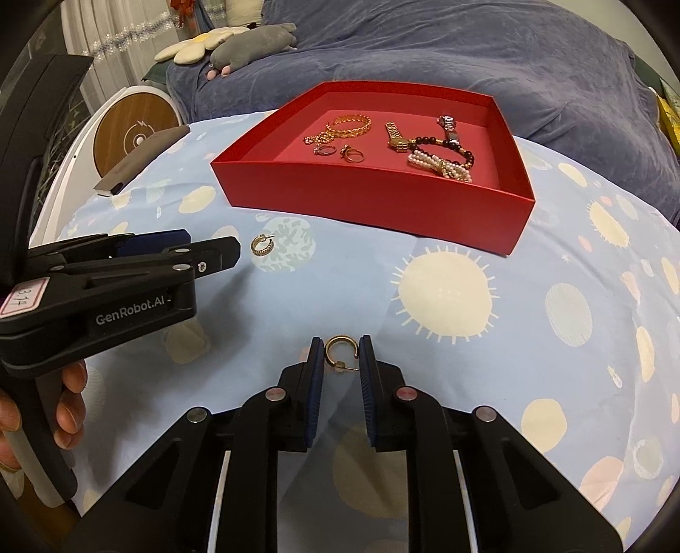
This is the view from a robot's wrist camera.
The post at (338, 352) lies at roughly 0.139 meters from the camera.
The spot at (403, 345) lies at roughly 0.137 meters from the camera.
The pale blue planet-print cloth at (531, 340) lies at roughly 0.124 meters from the camera.
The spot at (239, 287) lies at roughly 0.171 meters from the camera.
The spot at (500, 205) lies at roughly 0.128 meters from the camera.
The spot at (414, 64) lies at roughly 0.557 meters from the camera.
